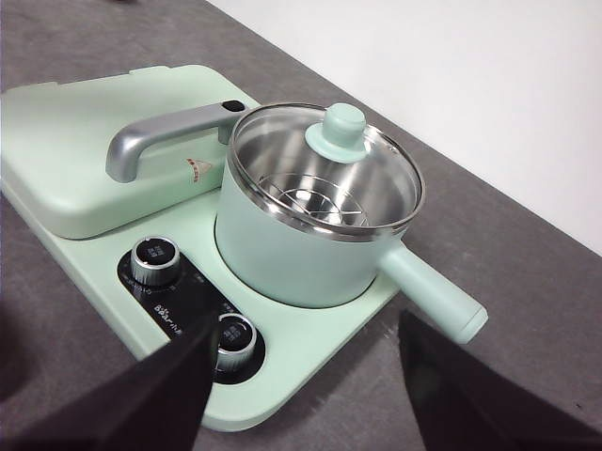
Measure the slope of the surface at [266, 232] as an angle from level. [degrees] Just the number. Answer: 89
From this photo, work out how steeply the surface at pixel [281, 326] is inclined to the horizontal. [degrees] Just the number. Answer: 0
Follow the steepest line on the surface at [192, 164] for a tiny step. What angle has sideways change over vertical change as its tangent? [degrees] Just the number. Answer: 61
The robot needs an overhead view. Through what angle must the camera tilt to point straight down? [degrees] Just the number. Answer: 49
